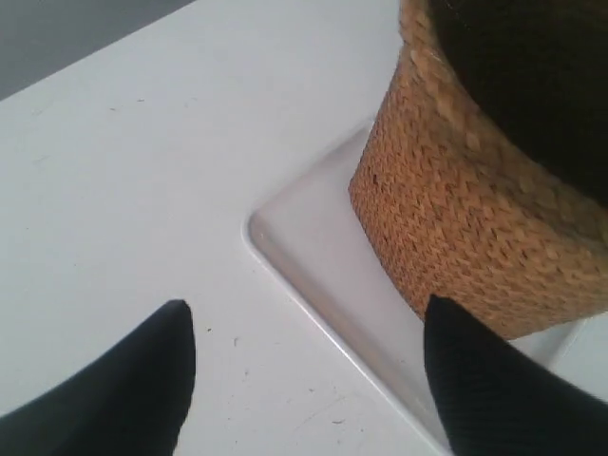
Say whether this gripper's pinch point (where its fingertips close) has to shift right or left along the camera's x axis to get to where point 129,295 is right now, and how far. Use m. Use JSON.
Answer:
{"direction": "left", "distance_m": 0.132}

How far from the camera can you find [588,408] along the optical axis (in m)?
0.07

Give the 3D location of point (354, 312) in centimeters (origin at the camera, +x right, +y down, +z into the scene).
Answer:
(4.3, 8.1, 36.8)

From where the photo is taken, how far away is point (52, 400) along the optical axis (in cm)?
7.5

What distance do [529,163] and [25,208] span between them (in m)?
0.37

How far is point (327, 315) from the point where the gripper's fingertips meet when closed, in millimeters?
253

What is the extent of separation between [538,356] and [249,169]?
27.2 cm

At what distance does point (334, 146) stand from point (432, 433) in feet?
0.79

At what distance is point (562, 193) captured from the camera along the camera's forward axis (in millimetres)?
172

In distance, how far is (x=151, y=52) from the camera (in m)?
0.46

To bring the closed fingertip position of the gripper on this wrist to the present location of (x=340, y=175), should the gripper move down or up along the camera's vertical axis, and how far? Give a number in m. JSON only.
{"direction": "up", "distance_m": 0.061}

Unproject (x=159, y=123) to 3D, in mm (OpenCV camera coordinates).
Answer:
(-126, -77, 424)

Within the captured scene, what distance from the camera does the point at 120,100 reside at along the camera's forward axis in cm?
42.9

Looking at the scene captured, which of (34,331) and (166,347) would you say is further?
(34,331)

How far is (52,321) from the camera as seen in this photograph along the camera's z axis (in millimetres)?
351

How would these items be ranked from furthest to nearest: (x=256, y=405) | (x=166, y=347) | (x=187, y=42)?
(x=187, y=42), (x=256, y=405), (x=166, y=347)

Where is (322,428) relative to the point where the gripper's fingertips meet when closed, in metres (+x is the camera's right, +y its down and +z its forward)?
(0.015, 0.125, 0.217)

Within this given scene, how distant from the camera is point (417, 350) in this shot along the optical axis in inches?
14.00

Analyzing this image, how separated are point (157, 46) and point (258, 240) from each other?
0.737 feet

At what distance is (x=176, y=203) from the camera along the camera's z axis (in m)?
0.40

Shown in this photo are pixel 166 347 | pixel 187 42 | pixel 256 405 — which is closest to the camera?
pixel 166 347

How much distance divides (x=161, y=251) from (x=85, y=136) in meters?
0.13

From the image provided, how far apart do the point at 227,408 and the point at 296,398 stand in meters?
0.05

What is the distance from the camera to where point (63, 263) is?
1.205 feet

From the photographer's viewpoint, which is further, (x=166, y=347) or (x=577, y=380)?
(x=577, y=380)

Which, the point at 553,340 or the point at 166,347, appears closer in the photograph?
the point at 166,347

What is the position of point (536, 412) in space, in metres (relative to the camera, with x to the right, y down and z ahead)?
(0.035, 0.030, 0.070)
